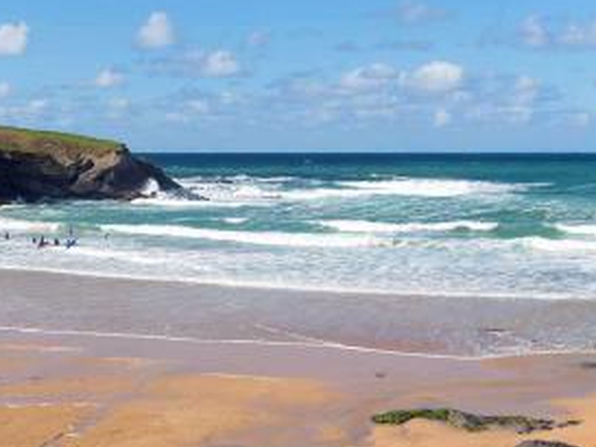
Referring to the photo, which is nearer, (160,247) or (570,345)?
(570,345)

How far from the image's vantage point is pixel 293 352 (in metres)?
28.3

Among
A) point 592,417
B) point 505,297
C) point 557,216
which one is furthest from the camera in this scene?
point 557,216

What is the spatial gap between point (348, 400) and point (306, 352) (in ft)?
16.3

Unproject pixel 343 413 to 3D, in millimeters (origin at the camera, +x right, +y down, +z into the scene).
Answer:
(926, 3827, 22390)

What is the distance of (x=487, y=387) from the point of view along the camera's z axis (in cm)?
2457

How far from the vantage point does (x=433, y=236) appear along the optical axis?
196 feet

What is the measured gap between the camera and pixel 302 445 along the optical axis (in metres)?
20.3

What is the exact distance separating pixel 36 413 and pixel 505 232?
41889mm

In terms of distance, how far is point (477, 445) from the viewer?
20.0 metres

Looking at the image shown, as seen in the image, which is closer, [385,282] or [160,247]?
[385,282]

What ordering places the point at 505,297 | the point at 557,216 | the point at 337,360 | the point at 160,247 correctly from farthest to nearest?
the point at 557,216, the point at 160,247, the point at 505,297, the point at 337,360

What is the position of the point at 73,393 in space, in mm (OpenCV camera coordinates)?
(-4865, 3683, 24056)

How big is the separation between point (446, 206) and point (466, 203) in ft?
7.91

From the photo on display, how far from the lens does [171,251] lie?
52787mm

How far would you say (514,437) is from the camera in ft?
67.2

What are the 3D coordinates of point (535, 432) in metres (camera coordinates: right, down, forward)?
(4.45, 3.91, 20.71)

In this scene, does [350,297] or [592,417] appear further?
[350,297]

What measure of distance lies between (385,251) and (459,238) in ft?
24.6

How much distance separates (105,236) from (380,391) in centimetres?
3877

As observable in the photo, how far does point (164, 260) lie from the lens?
1923 inches

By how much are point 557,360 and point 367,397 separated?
6072 mm

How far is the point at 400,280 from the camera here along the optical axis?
41460 mm
